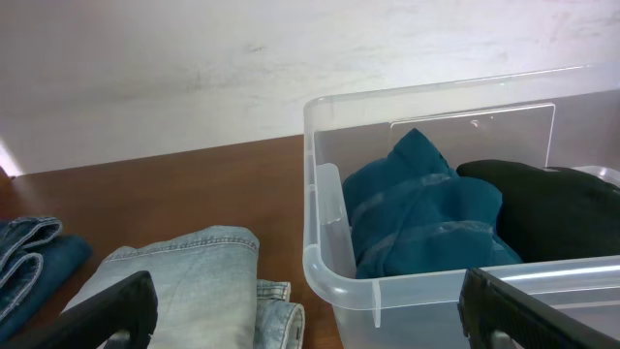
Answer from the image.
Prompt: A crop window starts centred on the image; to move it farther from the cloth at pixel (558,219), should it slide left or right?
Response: left

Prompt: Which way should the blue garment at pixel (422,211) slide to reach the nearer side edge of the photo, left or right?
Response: right

